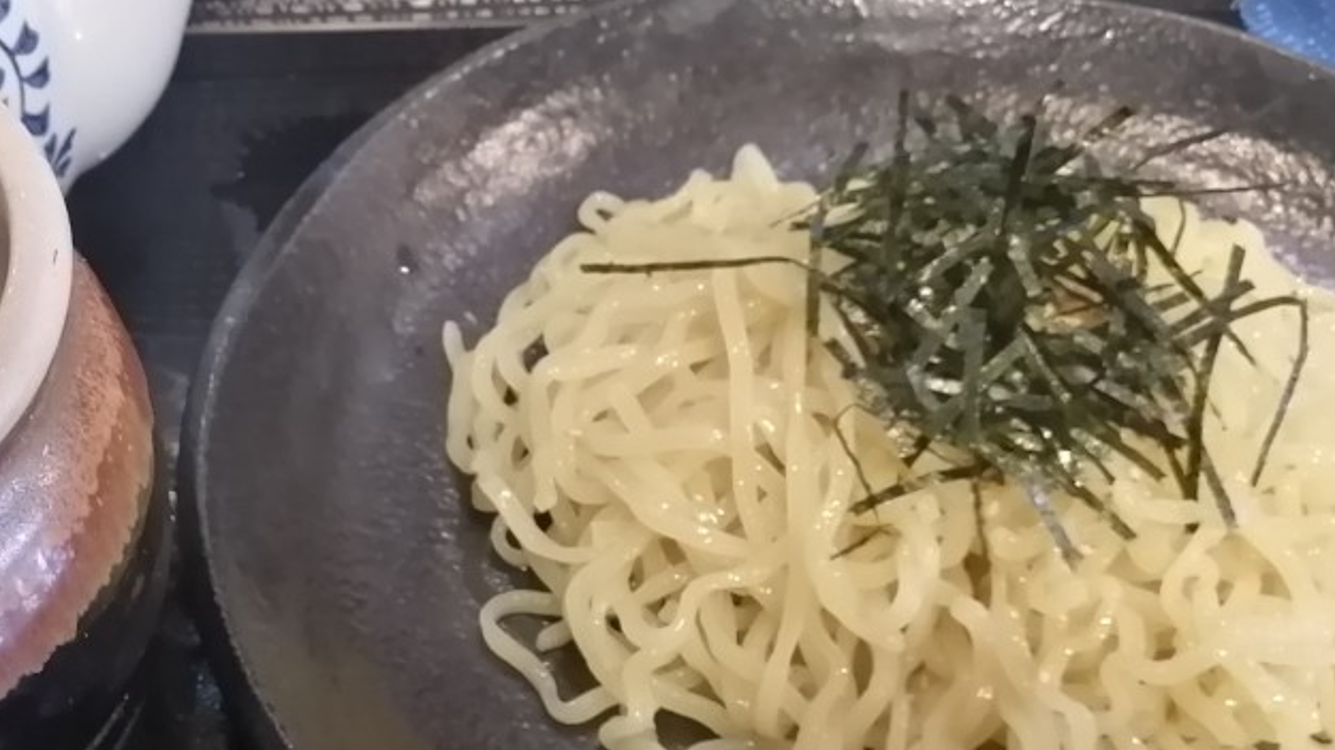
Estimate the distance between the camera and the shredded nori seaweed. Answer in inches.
Approx. 19.9 inches
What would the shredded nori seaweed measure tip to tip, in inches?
Approx. 4.6 inches
